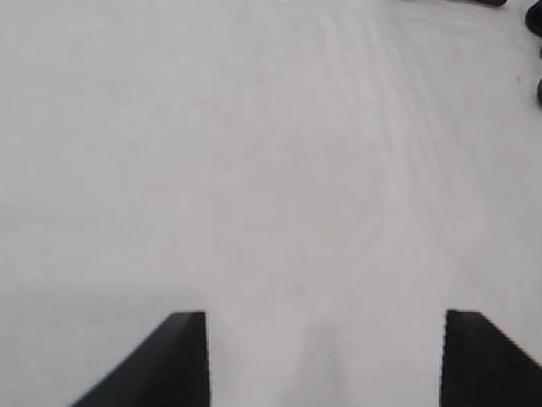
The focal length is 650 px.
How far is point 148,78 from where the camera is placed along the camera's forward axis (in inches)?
10.07

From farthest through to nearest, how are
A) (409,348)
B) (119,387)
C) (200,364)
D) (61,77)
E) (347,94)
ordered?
1. (347,94)
2. (61,77)
3. (409,348)
4. (200,364)
5. (119,387)

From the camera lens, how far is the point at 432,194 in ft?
0.858

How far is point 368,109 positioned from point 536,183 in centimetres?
8.2

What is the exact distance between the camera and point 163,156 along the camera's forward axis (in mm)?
237

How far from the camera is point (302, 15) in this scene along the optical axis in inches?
11.86

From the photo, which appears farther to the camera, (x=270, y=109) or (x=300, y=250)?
(x=270, y=109)

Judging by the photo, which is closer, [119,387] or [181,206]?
[119,387]

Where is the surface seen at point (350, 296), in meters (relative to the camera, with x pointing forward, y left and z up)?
(0.225, -0.028, -0.032)

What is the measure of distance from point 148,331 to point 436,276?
0.348ft

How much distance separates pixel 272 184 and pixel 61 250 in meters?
0.077

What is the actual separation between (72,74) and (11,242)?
0.238 ft

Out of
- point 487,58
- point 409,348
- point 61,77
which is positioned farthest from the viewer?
point 487,58

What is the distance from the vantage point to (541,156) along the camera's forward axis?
29.4 centimetres

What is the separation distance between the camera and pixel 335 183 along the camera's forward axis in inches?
9.89

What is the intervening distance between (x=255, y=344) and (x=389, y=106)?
0.424ft

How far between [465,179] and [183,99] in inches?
4.79

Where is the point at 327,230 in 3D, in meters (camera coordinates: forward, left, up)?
(0.238, -0.021, -0.010)

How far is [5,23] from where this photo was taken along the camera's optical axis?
0.828ft

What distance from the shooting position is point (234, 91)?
0.264m

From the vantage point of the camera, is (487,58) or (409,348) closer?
(409,348)

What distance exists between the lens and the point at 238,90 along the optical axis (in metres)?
0.264

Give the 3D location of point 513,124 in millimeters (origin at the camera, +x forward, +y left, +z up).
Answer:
(301, -115, 37)
